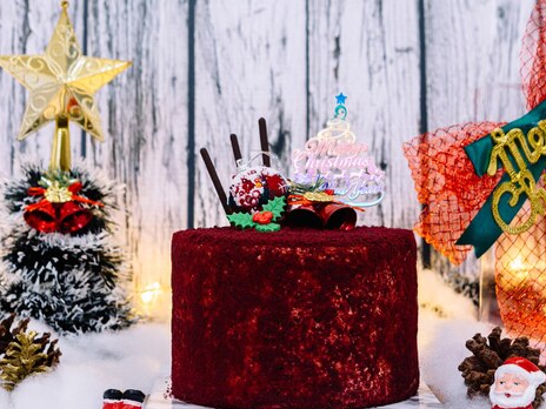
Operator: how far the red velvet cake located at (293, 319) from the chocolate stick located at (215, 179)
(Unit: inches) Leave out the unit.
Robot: 6.2
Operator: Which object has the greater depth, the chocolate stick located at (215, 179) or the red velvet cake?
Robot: chocolate stick
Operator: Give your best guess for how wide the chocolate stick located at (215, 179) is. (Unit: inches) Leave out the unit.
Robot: 0.2
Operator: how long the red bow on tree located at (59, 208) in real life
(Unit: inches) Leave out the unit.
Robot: 2.4
